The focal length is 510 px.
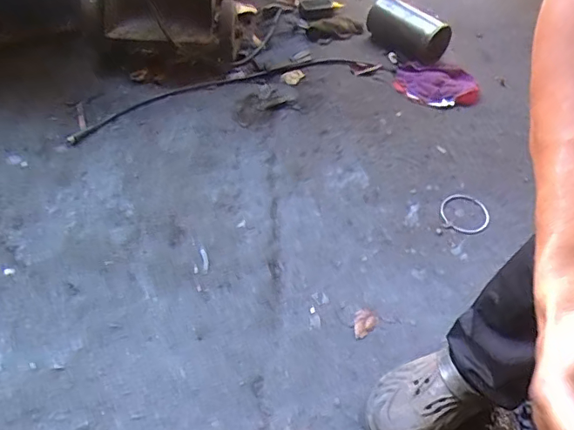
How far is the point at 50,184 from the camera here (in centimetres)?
103.6

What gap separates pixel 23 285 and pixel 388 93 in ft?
2.951

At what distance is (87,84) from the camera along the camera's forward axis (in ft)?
4.135

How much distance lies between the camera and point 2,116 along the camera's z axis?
1118mm

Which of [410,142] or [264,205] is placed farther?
[410,142]

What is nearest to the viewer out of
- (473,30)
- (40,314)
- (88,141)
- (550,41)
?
(550,41)

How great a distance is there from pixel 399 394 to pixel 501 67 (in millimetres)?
972

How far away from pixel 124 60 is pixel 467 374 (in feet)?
3.386

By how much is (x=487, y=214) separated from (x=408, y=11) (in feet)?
1.904

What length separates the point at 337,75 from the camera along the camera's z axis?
4.259 ft

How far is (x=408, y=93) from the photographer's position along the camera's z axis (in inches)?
48.91

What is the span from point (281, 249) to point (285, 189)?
157 millimetres

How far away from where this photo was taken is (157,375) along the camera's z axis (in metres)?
0.796

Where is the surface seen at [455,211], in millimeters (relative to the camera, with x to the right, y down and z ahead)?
(347, -6, 1030)

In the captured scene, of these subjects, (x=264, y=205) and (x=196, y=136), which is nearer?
(x=264, y=205)

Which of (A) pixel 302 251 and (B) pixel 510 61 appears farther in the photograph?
(B) pixel 510 61

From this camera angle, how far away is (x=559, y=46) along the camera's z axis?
0.320m

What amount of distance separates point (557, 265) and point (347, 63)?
1.114 metres

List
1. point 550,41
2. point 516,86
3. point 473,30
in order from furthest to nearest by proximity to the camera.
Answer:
point 473,30
point 516,86
point 550,41

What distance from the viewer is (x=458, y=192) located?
105.9 centimetres

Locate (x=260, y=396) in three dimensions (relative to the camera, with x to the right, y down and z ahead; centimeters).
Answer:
(-4.0, 27.8, 77.9)

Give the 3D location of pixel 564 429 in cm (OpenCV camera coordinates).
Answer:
(13.1, 10.2, 23.4)

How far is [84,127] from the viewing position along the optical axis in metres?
1.159
